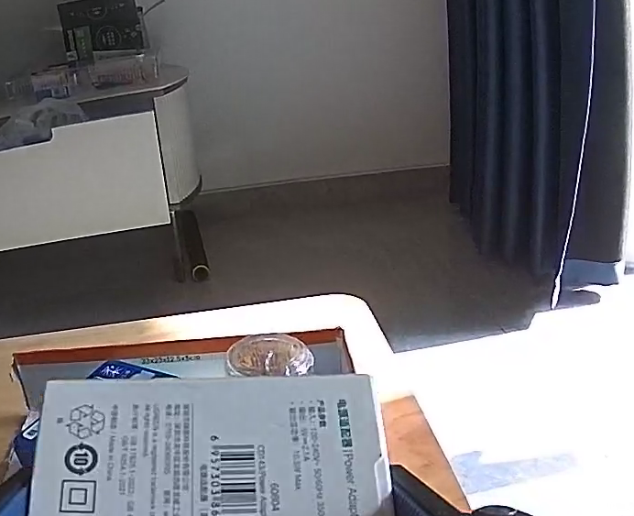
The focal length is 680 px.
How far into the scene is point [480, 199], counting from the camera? Looks like 59.5 inches.
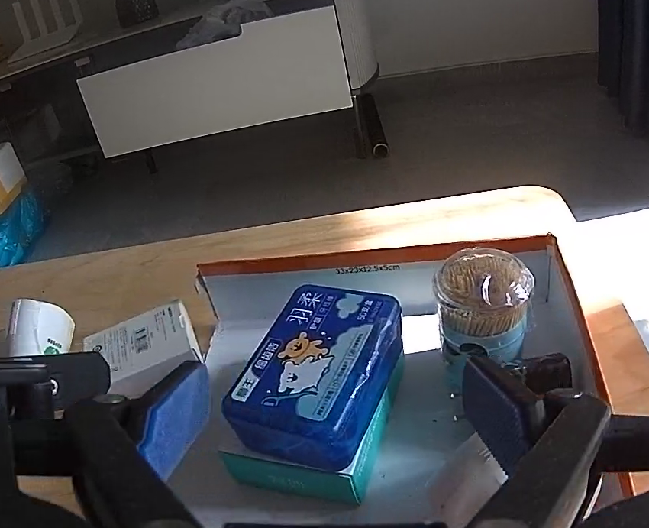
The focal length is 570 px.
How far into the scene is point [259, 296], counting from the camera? Looks like 14.5 inches.
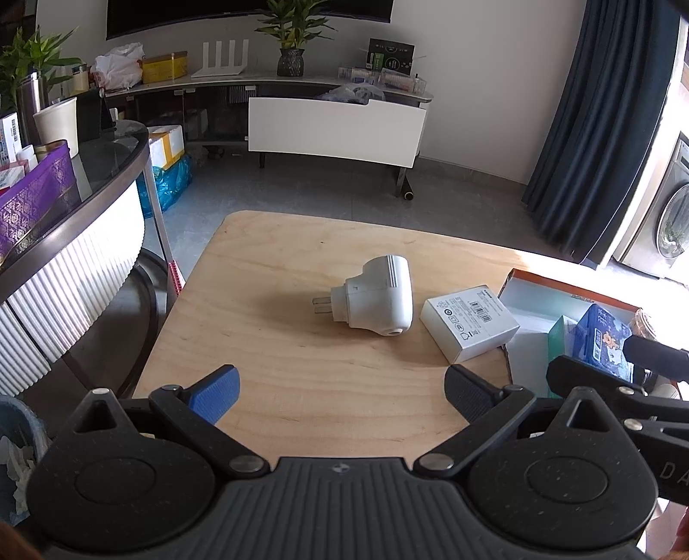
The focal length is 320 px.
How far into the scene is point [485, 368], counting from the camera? Looks like 10.0 inches.
